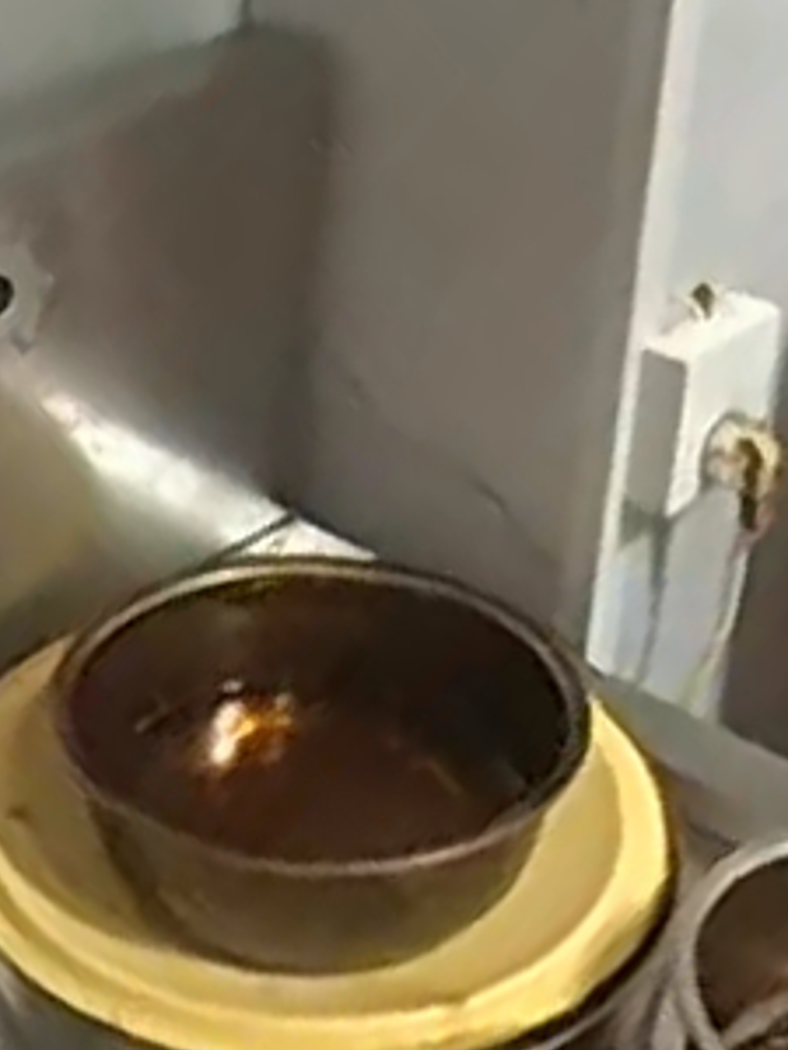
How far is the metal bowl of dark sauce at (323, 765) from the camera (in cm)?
96.2
